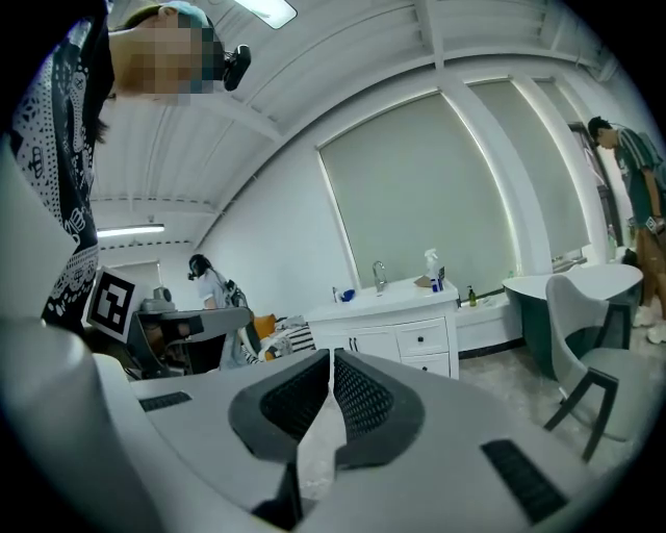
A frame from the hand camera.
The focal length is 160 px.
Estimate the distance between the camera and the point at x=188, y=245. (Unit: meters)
3.35 m

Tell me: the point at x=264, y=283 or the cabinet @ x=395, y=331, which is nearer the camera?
the cabinet @ x=395, y=331

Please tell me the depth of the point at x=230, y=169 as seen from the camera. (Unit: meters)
1.84 m

